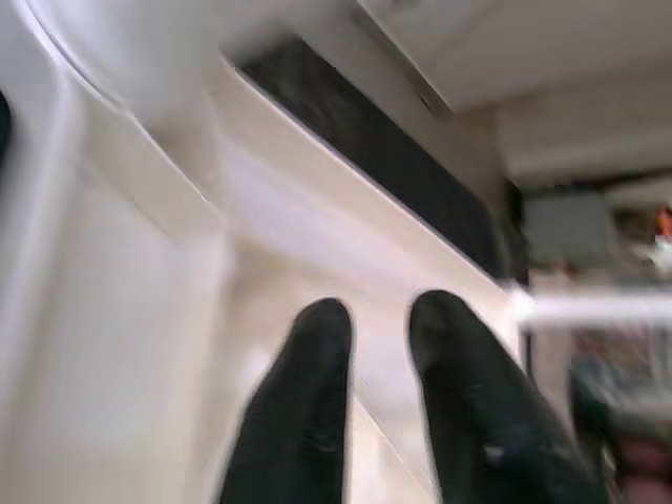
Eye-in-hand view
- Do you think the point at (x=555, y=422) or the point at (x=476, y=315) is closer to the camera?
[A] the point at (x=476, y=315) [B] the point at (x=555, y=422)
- [B] the point at (x=555, y=422)
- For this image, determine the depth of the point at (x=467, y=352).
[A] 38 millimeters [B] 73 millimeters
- [B] 73 millimeters
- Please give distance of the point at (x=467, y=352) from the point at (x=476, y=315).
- 13 millimeters
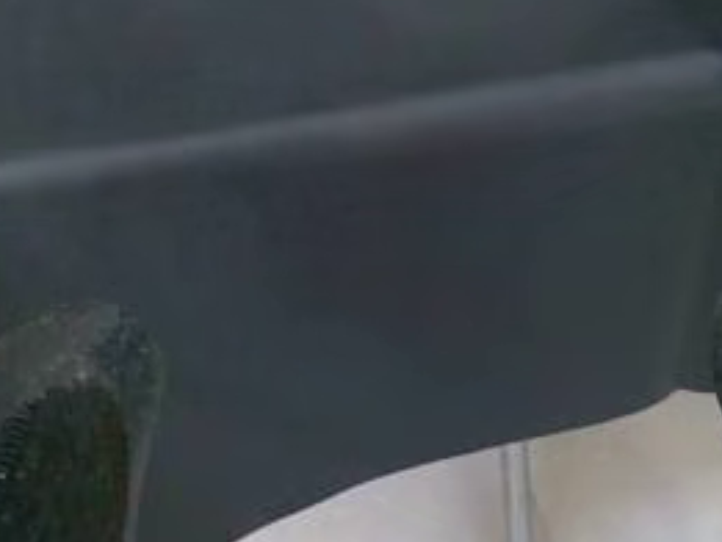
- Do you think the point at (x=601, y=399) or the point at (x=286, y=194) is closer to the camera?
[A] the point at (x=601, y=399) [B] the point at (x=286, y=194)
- [B] the point at (x=286, y=194)
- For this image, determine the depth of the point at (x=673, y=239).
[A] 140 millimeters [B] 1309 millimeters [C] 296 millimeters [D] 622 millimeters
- [C] 296 millimeters
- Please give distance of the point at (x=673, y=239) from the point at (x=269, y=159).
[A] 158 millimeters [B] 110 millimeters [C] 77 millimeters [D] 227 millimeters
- [B] 110 millimeters
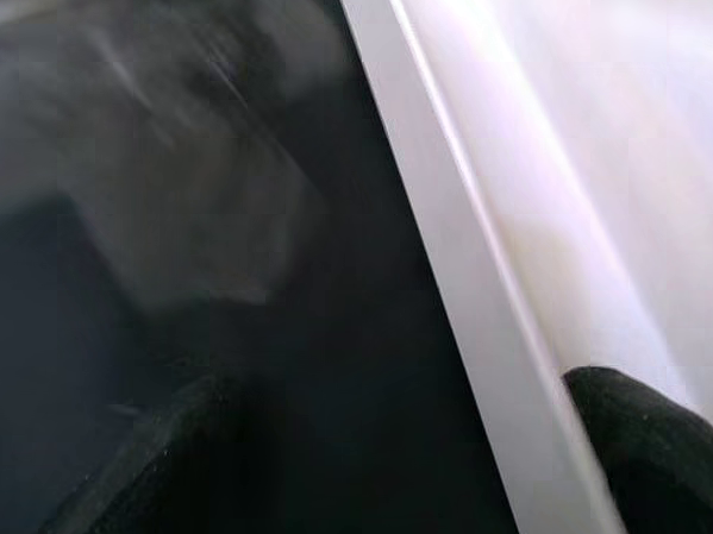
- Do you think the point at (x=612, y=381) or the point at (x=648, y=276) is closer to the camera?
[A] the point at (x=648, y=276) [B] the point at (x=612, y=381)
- [B] the point at (x=612, y=381)
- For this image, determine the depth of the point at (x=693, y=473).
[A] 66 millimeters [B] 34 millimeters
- [A] 66 millimeters
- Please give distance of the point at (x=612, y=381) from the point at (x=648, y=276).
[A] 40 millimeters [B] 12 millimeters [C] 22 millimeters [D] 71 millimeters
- [D] 71 millimeters
